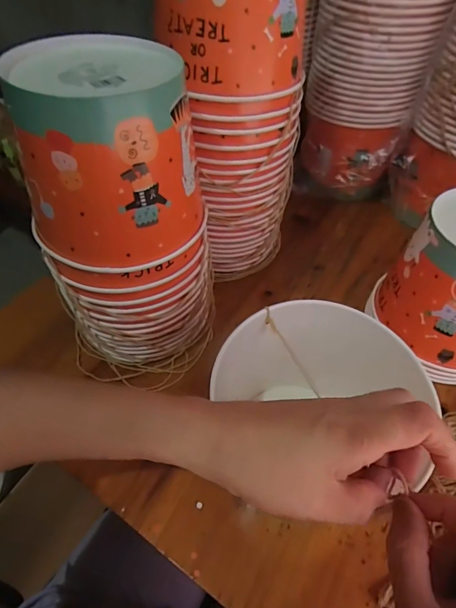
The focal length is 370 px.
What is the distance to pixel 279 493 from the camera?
0.619 ft

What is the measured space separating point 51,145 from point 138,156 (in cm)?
5.8

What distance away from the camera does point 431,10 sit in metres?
0.422

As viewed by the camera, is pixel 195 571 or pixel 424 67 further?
pixel 424 67

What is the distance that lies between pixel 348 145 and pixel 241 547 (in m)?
0.539

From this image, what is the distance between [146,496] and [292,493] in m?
0.211

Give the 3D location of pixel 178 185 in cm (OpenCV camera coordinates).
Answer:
(-4.1, -9.8, 30.7)

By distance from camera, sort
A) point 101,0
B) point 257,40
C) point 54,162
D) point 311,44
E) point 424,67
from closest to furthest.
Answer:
1. point 54,162
2. point 257,40
3. point 424,67
4. point 311,44
5. point 101,0

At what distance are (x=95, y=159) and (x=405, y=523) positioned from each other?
11.73 inches

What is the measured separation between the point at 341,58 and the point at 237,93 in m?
0.214

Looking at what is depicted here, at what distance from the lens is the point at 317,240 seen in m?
0.569

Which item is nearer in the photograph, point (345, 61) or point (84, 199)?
point (84, 199)

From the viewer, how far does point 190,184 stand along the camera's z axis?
1.056 ft

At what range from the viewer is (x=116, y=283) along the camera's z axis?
341 millimetres

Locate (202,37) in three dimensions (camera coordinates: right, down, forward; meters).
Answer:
(-0.022, -0.235, 0.326)

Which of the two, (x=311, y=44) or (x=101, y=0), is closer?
(x=311, y=44)

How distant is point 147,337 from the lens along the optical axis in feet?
1.325

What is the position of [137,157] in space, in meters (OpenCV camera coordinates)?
(-0.065, -0.106, 0.266)

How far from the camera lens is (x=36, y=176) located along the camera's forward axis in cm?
27.5

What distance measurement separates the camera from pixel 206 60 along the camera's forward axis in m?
0.337

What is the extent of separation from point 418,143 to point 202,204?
0.357m

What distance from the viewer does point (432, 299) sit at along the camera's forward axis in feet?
1.212

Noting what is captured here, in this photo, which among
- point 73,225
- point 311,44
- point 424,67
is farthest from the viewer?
point 311,44
